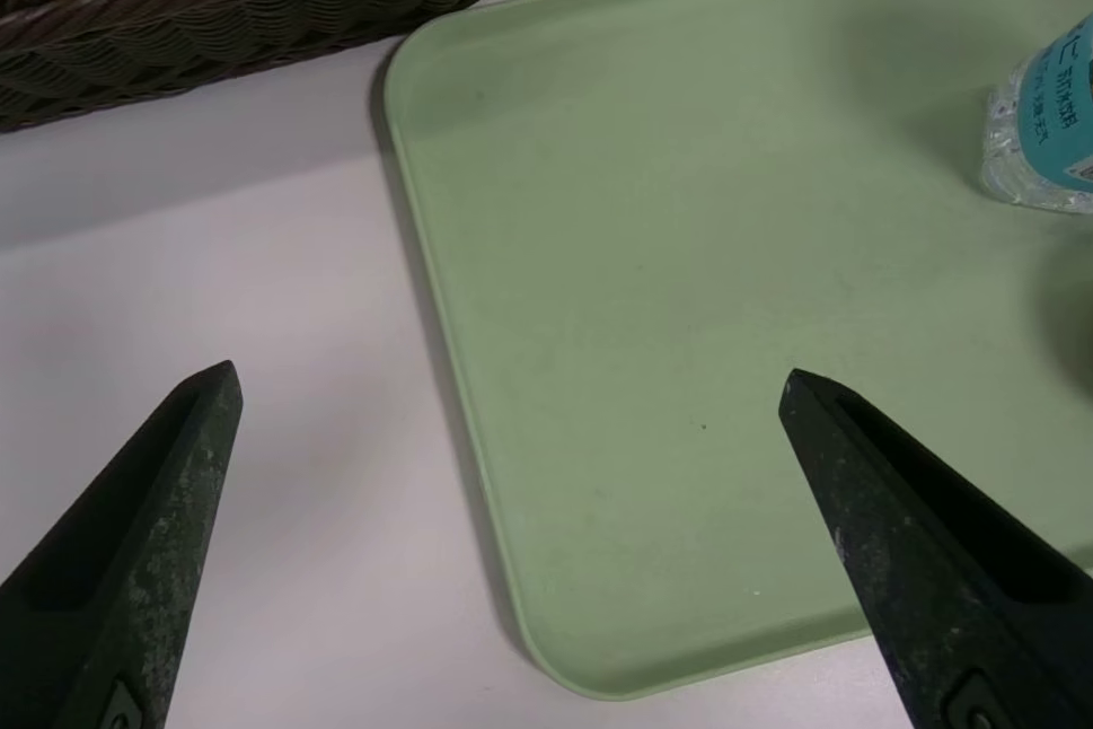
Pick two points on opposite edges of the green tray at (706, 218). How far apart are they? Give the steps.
Physical size ≈ 25.2 cm
Edges: (457, 378), (1074, 218)
Size in pixels = sqrt((1074 - 457)^2 + (378 - 218)^2) = 637 px
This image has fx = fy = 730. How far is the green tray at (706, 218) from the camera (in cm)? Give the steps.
Depth = focal length * physical size / size in pixels = 730 * 25.2 / 637 = 28.9 cm
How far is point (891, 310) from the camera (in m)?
0.28
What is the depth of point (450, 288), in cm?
28.4
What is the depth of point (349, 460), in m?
0.28
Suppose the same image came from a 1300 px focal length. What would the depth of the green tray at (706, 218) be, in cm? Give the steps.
Depth = focal length * physical size / size in pixels = 1300 * 25.2 / 637 = 51.4 cm
